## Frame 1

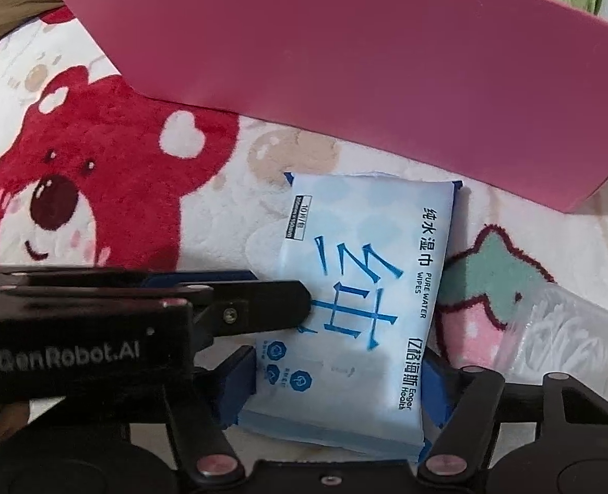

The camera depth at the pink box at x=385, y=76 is 13.4 centimetres.
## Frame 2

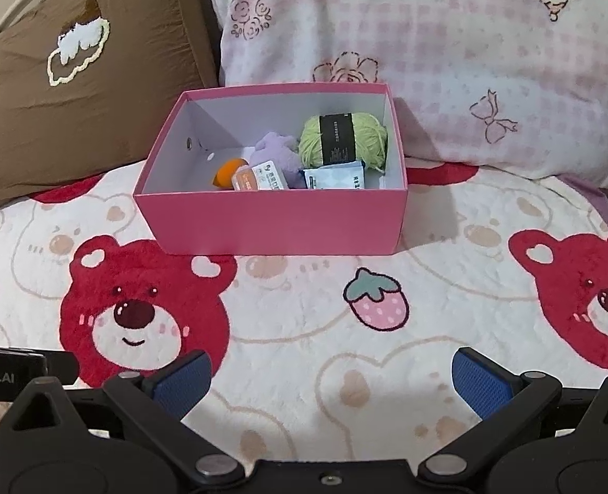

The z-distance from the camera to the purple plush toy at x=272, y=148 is 49.8 centimetres.
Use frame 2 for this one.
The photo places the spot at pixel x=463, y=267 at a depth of 41.2 centimetres.
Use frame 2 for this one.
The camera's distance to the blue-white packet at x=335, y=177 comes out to 46.9 centimetres.
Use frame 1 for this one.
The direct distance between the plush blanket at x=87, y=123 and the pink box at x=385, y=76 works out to 21.2 centimetres.
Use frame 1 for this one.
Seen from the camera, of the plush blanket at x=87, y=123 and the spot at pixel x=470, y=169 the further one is the plush blanket at x=87, y=123.
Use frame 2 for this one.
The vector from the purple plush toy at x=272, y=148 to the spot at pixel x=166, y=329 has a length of 26.0 centimetres.
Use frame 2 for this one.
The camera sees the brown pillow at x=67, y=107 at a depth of 49.5 centimetres.
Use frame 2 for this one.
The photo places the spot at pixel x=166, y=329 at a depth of 39.0 centimetres.
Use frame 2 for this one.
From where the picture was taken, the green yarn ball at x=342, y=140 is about 46.9 centimetres away.
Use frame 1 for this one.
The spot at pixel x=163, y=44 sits 16.6 centimetres from the camera.
